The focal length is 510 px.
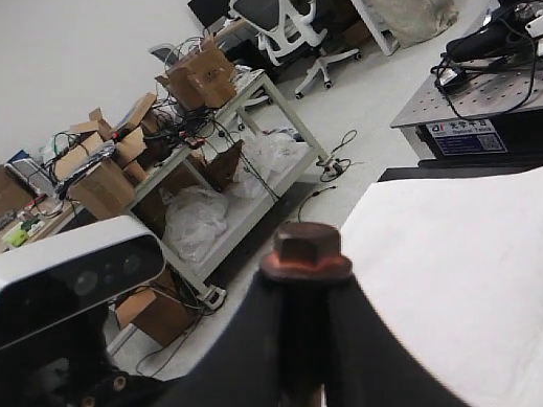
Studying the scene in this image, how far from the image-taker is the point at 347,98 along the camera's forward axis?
3.487 metres

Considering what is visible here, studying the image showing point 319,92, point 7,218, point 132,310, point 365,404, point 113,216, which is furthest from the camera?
point 319,92

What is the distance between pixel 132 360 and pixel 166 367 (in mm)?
359

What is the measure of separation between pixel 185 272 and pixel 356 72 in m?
2.125

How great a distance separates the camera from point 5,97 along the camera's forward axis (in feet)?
12.216

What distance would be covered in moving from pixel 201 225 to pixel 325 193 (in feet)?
2.169

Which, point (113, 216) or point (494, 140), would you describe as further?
point (113, 216)

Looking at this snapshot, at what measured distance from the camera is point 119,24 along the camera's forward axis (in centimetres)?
414.8

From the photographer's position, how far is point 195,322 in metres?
2.559

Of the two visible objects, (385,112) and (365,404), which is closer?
(365,404)

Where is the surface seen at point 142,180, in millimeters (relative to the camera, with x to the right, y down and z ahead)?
(-589, -108, 2382)

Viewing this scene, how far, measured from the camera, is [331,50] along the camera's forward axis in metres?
4.256

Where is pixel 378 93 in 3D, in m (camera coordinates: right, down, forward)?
(0.683, -0.703, 3.191)

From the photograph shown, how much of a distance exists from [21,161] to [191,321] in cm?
173.6

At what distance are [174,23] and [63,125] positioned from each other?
1.301 meters

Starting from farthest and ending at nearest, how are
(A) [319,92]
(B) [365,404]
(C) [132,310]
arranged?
(A) [319,92], (C) [132,310], (B) [365,404]

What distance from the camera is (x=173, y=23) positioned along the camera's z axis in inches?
173.41

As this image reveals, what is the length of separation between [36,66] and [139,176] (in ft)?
6.645

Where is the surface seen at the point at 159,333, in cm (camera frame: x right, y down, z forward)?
(-53.3, 61.8, 254.5)

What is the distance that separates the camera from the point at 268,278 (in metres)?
0.112

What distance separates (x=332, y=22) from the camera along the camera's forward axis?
4062 mm

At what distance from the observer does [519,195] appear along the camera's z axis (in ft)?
2.062

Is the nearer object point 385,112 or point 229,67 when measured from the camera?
point 229,67
